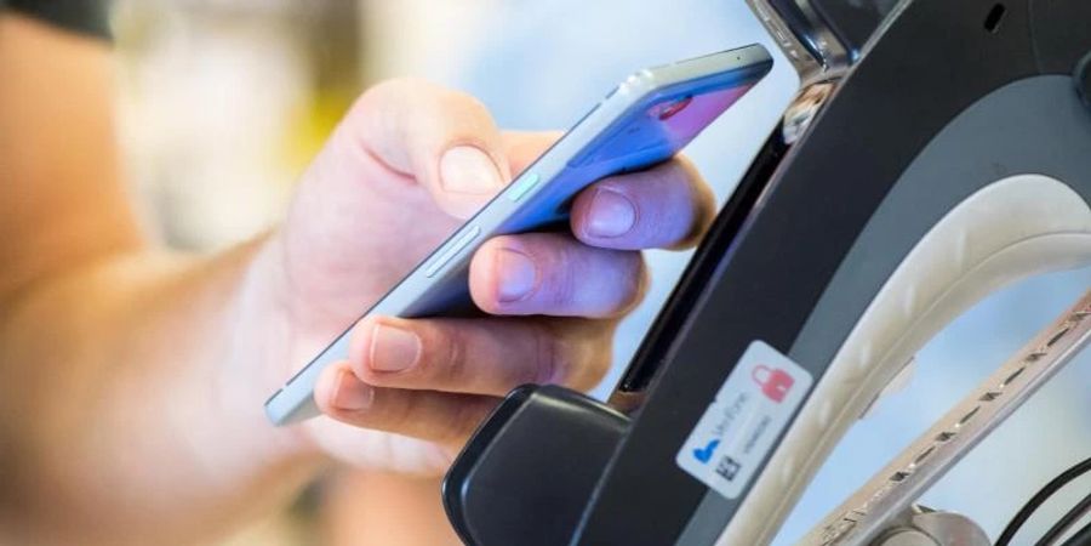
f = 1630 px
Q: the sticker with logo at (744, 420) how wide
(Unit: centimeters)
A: 1.7 cm
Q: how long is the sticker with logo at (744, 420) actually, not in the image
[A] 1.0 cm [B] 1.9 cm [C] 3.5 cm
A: [C] 3.5 cm
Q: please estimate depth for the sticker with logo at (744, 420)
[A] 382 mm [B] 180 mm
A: [A] 382 mm
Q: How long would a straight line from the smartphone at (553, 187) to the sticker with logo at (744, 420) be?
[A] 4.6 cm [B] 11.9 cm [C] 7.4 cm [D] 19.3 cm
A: [C] 7.4 cm
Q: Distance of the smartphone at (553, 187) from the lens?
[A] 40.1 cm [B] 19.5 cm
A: [A] 40.1 cm
